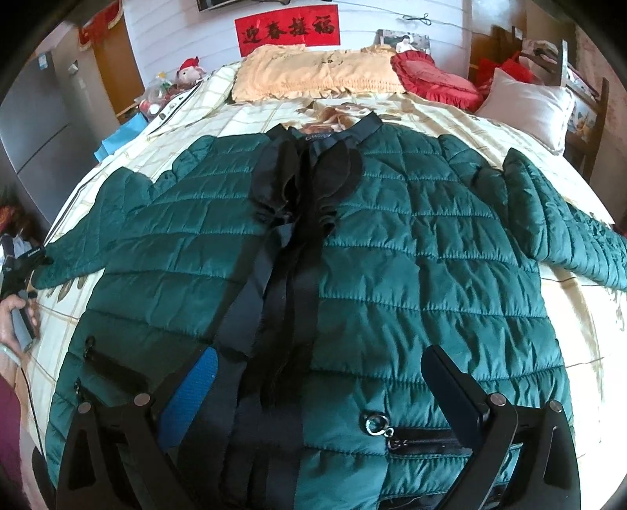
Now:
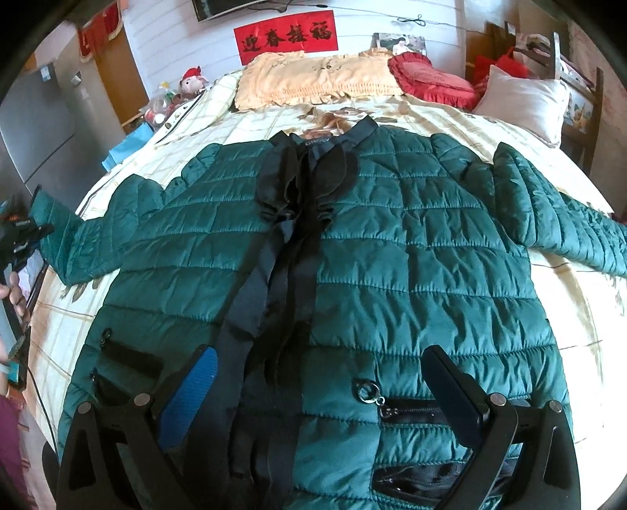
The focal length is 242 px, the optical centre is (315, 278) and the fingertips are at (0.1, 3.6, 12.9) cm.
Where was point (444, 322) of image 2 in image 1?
[458, 345]
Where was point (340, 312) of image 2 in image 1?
[346, 332]
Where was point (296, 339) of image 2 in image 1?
[296, 361]
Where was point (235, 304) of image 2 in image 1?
[227, 318]
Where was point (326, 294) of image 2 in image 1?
[329, 311]
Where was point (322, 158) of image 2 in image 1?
[323, 154]
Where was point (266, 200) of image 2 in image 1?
[261, 199]
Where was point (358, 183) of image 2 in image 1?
[363, 184]
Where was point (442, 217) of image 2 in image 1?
[454, 226]
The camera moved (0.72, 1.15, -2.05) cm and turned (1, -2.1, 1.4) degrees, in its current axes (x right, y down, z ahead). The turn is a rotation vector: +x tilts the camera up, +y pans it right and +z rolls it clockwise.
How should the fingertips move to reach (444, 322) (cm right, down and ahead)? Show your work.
In image 1: (458, 345)
Lens distortion: too large to triangulate
Estimated depth ≈ 14.1 cm
Right of the camera ≈ 8.5 cm
Down from the camera ≈ 2.9 cm
From the fingertips = (right, down, depth) - fingertips = (8.5, 2.9, 14.1) - (0.1, 3.6, 12.9) = (8.4, -0.7, 1.2) cm
If I closed now, would that point be between the fingertips? no
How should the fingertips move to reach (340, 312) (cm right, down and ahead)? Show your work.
In image 1: (346, 332)
Lens distortion: small
Corrected for the turn = (346, 332) rotated by (-1, 2.1, -1.4) degrees = (357, 336)
Disparity in y = 336 - 312 = 24 px
Pixels from centre = 336 - 278 = 58 px
Depth = (focal length * move down - pixels from centre * move ahead) / disparity = (242 * 1.15 - 58 * (-2.05)) / 24 = (278.3 - (-118.9)) / 24 = 397.2 / 24 = 16.6 cm
Right of the camera = (x - centre x) * depth / focal length = (340 - 315) * 16.6 / 242 = 1.7 cm
Down from the camera = (y - centre y) * depth / focal length = (312 - 278) * 16.6 / 242 = 2.3 cm
From the fingertips = (right, down, depth) - fingertips = (1.7, 2.3, 16.6) - (0.1, 3.6, 12.9) = (1.6, -1.3, 3.7) cm
If I closed now, would that point be between the fingertips? no
